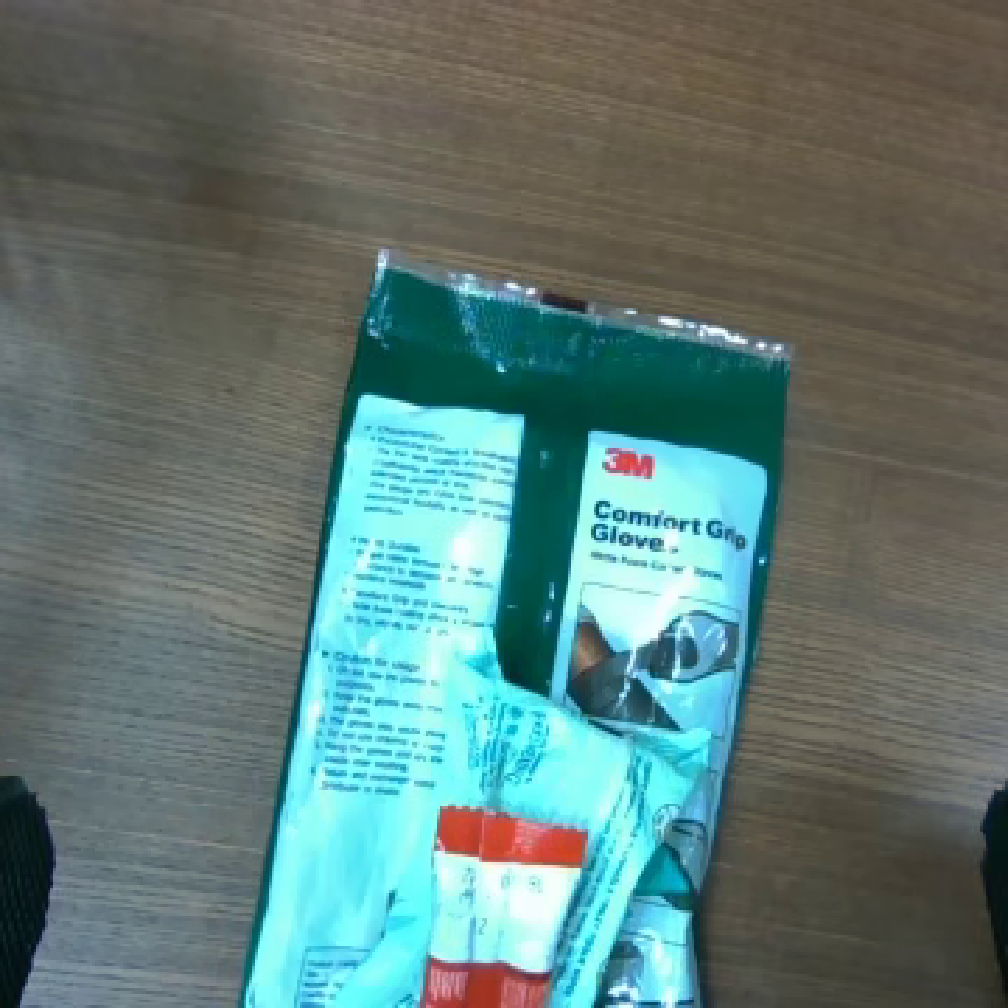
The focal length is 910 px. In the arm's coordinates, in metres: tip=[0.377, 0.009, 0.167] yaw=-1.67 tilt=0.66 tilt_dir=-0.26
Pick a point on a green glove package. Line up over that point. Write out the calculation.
Green glove package: at (541, 572)
Going straight down, the gripper lands at: (452, 743)
Offset right in the image ≈ 0.026 m
Offset up in the image ≈ 0.047 m
Image right, in the arm's axes = (cos(yaw), sin(yaw)) = (cos(-1.67), sin(-1.67)) = (-0.099, -0.995)
Image up, in the arm's axes = (-sin(yaw), cos(yaw)) = (0.995, -0.099)
Move = offset right · image right + offset up · image up = 0.026 · (-0.099, -0.995) + 0.047 · (0.995, -0.099) = (0.044, -0.031) m
New position = tip + move = (0.377, 0.009) + (0.044, -0.031) = (0.421, -0.022) m
Length of the move = √(0.044² + (-0.031)²) = 0.054 m
Lined up before moving (within 0.02 m)? 0.054 ≥ 0.02, so no
